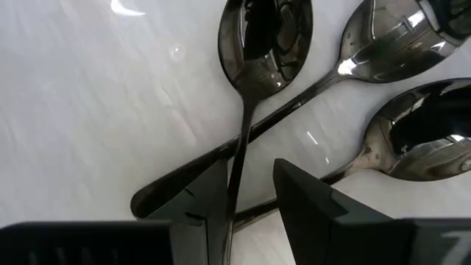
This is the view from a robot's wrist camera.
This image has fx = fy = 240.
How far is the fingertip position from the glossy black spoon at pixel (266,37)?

Around 5.8 cm

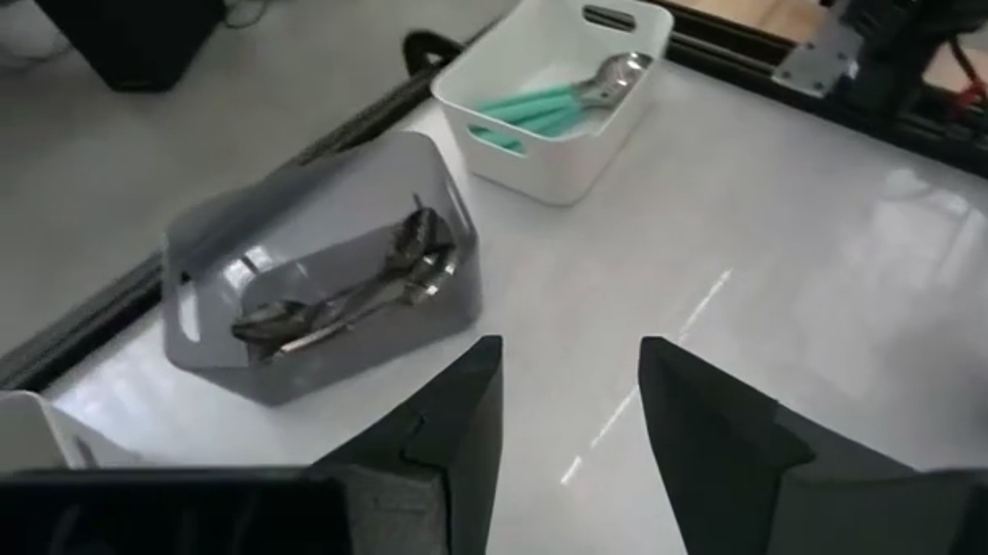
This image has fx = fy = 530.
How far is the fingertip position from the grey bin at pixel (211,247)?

Around 40.3 cm

